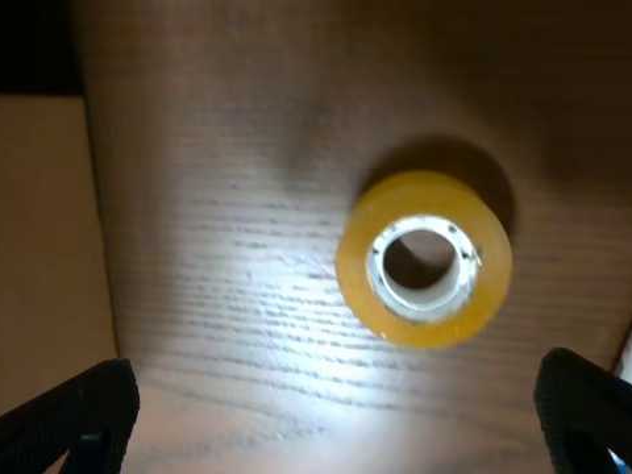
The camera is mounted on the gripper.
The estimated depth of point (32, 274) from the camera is 133 millimetres.
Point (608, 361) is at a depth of 152 millimetres.
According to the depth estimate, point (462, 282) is 134 millimetres from the camera.
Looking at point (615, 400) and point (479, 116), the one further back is point (479, 116).
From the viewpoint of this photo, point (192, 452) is 200 millimetres away.
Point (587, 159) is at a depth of 130 millimetres.
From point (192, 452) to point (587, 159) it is 201 millimetres.
